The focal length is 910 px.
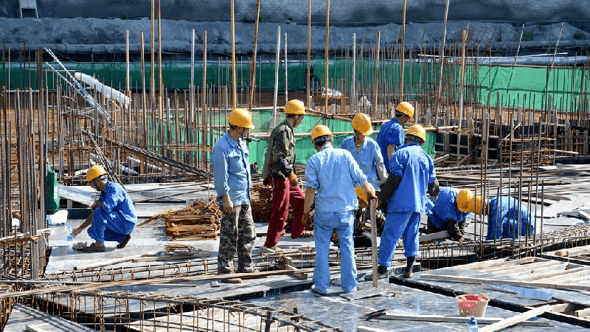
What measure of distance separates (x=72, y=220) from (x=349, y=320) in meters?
5.66

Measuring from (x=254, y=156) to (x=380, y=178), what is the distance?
608 cm

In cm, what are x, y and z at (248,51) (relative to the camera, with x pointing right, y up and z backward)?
(-180, 449, -3556)

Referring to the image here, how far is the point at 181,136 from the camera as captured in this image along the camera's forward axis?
16.0 metres

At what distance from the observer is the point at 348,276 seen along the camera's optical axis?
309 inches

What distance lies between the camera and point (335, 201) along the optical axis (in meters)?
7.70

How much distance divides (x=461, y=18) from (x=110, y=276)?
3806 cm

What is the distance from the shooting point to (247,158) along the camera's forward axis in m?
8.40

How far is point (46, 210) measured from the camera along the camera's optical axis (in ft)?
33.7

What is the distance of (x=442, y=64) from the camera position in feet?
64.4

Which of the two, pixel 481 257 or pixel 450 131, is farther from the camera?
pixel 450 131

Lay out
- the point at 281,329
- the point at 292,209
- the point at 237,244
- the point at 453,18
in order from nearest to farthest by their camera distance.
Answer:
the point at 281,329 → the point at 237,244 → the point at 292,209 → the point at 453,18

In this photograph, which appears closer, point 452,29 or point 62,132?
point 62,132

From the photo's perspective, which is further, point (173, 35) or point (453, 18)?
point (453, 18)

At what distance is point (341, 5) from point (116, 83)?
50.0 feet

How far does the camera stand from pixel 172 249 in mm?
9398

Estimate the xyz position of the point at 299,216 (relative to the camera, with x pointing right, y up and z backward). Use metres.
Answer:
(0.05, -0.55, -9.94)

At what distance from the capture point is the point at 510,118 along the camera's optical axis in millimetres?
14656

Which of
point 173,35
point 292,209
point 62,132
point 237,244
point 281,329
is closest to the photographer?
point 281,329

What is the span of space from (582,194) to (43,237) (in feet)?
26.1

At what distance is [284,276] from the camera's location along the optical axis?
8414mm

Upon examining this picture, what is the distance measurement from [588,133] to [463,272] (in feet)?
33.1

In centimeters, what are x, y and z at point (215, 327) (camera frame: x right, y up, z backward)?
(-61, -124, -698)
